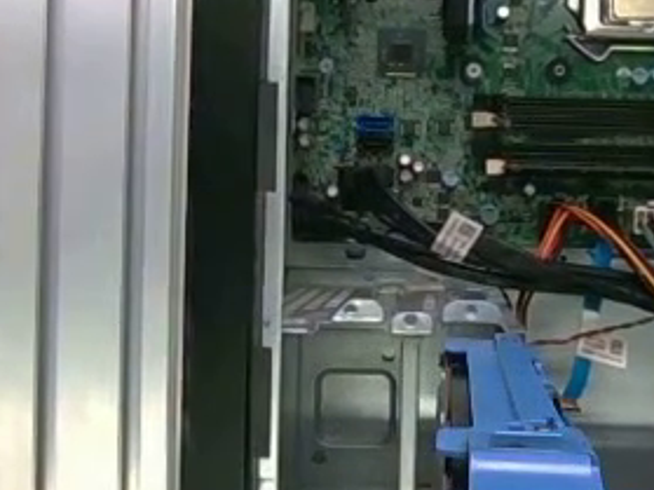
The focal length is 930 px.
- Need to know the nearer one: the spot at pixel 8,116 or the spot at pixel 219,146.
- The spot at pixel 219,146.
- Please tell me the depth of the spot at pixel 523,216 as seen from the camera. (Unit: m) Round it.
- 0.41 meters.
- I want to know how far the spot at pixel 409,392 is from the camera. (Unit: m) Round it.
- 0.44 meters.
